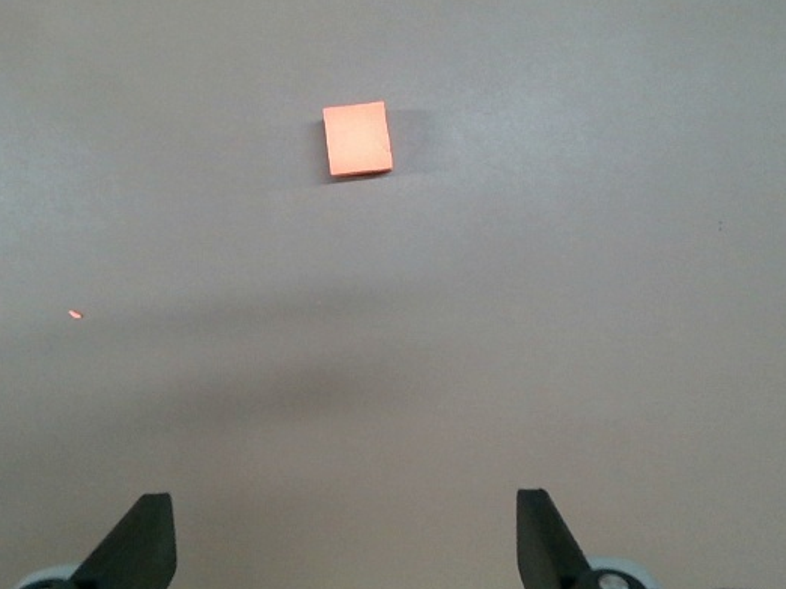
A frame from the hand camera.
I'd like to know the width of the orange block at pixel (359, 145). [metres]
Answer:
0.059 metres
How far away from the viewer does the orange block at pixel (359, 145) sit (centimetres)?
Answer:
55.5 centimetres
